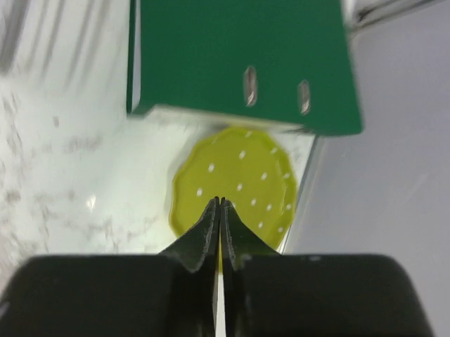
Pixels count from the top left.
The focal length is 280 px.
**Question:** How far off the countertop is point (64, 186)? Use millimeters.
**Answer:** Relative to the countertop, the height of point (64, 186) is 0 mm.

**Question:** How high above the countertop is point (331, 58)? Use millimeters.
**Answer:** Relative to the countertop, the height of point (331, 58) is 50 mm.

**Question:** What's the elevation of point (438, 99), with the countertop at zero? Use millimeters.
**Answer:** Relative to the countertop, the height of point (438, 99) is 137 mm.

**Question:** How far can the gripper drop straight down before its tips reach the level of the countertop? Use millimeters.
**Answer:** The fingertips are 197 mm off the countertop.

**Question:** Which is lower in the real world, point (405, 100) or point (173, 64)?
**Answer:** The one that's lower is point (173, 64).

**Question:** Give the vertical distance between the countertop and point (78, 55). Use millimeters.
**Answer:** Relative to the countertop, the height of point (78, 55) is 0 mm.

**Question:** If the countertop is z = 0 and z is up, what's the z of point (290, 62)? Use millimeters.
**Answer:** Measured up from the countertop, point (290, 62) is at 59 mm.

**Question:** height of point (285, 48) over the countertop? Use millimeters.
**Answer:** Measured up from the countertop, point (285, 48) is at 55 mm.

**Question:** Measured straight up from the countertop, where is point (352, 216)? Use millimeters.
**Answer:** Relative to the countertop, the height of point (352, 216) is 58 mm.

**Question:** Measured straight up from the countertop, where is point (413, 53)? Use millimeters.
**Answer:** Measured up from the countertop, point (413, 53) is at 87 mm.

